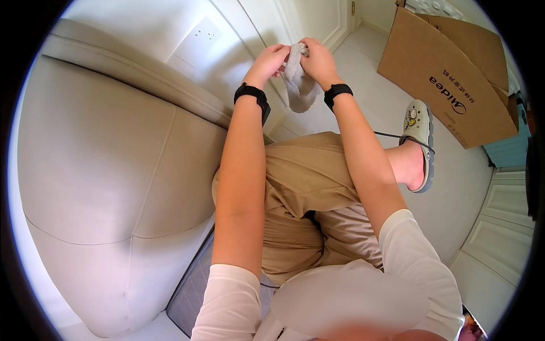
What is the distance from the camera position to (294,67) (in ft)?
1.145

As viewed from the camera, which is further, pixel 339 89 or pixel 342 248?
pixel 342 248

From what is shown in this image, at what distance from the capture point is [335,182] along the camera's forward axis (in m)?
0.323

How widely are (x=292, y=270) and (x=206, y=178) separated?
1.010ft

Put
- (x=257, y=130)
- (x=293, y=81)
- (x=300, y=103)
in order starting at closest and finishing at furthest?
(x=257, y=130) → (x=293, y=81) → (x=300, y=103)

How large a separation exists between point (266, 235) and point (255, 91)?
28.8cm

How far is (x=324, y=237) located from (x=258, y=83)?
41.9 centimetres

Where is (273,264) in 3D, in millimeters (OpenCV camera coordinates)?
(1, 221, 398)

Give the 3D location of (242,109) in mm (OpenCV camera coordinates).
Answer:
(-54, -116, 284)

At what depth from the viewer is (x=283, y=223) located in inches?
14.14

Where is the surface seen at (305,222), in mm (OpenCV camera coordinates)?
(76, 110, 406)

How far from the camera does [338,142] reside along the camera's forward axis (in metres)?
0.377

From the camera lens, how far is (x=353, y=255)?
0.375 m

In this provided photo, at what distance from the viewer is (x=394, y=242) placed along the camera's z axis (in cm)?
20.4

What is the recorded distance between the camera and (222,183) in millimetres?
262

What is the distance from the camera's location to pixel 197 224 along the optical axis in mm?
398

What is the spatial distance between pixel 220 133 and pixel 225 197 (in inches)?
5.60

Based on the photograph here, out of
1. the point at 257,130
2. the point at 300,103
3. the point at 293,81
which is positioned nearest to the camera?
the point at 257,130

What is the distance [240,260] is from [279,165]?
179mm

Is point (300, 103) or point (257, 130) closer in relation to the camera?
point (257, 130)

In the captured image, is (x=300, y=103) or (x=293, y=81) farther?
(x=300, y=103)

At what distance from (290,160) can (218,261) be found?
213 mm

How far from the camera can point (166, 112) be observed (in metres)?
0.211
